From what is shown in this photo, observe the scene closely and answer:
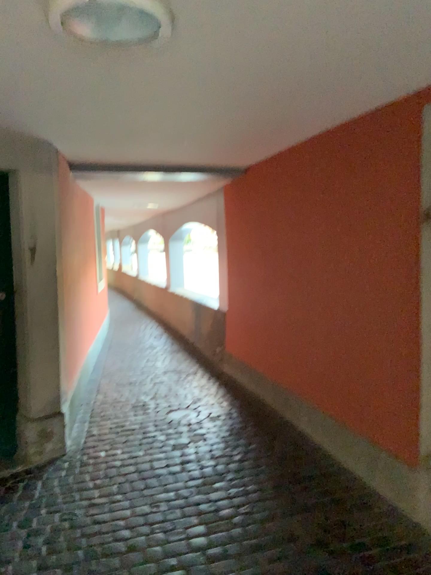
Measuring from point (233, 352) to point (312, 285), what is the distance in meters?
1.86

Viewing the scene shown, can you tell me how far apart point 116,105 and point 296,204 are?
5.35 feet

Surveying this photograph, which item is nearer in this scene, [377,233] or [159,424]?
[377,233]

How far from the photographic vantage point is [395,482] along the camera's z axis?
2.51 meters

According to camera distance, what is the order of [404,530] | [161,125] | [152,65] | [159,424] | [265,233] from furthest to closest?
[265,233]
[159,424]
[161,125]
[404,530]
[152,65]

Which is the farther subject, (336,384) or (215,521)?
(336,384)

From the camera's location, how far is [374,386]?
8.85ft

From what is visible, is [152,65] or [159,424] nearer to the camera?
[152,65]

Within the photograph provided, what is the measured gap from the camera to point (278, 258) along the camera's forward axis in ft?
12.6

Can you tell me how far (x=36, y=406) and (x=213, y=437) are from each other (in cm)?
123

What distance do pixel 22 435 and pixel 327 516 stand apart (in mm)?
1964

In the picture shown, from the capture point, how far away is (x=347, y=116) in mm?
2664

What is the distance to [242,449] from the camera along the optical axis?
3.23 meters

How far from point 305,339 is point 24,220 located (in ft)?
6.80

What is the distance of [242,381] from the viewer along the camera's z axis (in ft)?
15.3

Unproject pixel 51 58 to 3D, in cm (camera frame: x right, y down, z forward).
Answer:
(-59, -80, 173)

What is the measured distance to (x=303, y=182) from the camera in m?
3.38

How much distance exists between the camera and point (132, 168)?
3.91m

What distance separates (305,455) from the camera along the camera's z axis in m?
3.14

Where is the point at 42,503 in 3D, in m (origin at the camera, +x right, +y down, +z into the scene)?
(-0.95, 1.22, 2.64)

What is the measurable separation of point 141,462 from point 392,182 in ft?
7.39

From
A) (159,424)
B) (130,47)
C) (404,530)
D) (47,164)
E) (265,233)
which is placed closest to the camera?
(130,47)

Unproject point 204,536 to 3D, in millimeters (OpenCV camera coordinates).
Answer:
(-49, 1228, 2303)
